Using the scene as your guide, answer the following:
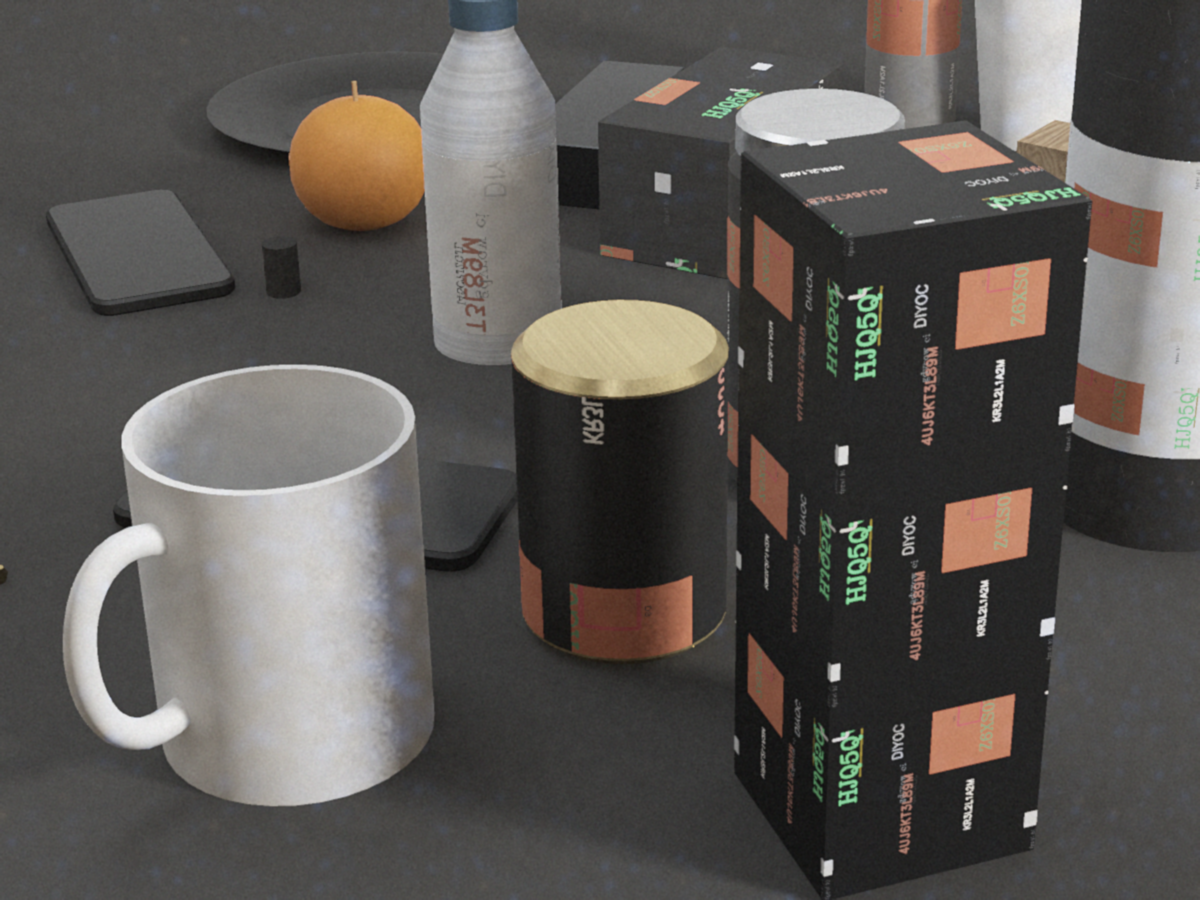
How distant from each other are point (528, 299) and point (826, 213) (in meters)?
0.423

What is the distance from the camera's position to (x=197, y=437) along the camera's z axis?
27.82 inches

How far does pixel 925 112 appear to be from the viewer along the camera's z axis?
4.016 ft

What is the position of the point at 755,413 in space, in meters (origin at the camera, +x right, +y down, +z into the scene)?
(0.045, -0.011, 0.619)

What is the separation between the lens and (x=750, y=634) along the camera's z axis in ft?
2.147

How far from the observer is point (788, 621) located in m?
0.622

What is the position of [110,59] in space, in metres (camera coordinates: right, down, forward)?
(-0.321, -0.256, 1.409)

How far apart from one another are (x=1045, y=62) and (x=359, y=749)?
66.2cm

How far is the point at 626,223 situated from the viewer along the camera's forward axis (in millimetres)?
1072

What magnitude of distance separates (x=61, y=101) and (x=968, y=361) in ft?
2.949

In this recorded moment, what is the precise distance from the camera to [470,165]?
93.1 centimetres

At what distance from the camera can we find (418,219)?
1.139m

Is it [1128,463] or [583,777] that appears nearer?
[583,777]

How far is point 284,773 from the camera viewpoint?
676 millimetres

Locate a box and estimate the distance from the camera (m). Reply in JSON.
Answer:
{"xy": [901, 494], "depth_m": 0.578}

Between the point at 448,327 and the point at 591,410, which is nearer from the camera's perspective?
the point at 591,410

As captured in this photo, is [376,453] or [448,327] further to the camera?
[448,327]

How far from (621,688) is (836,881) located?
0.429 feet
